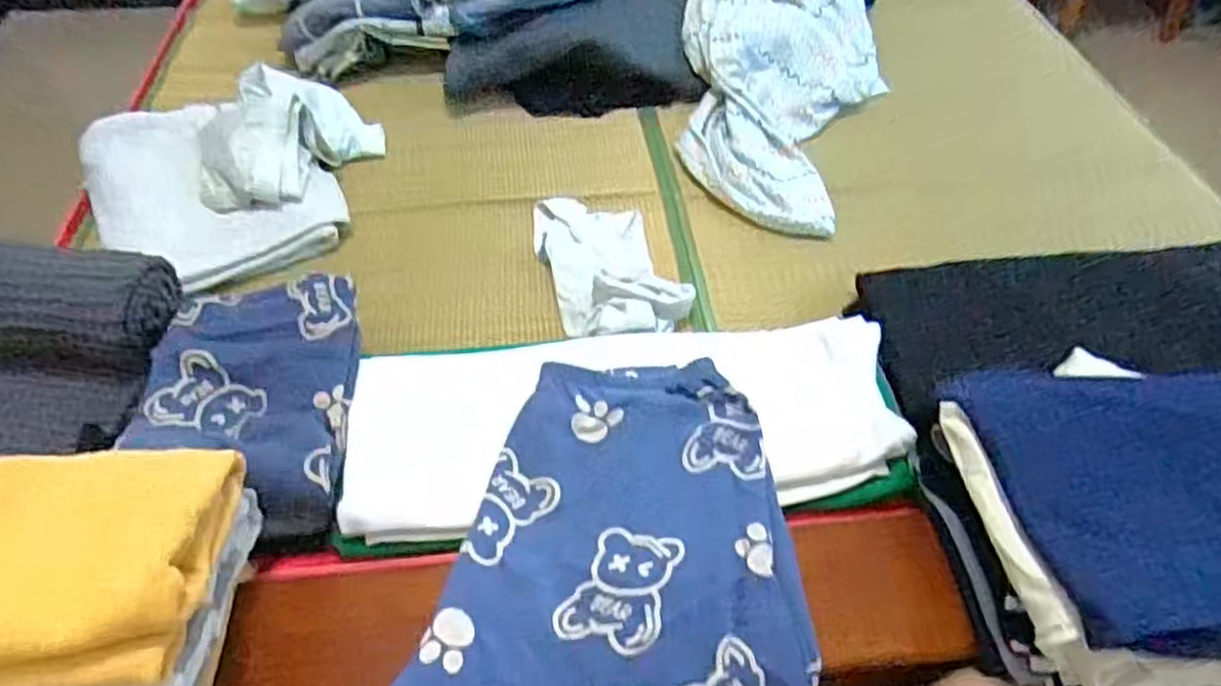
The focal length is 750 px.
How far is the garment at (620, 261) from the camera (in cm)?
87.2
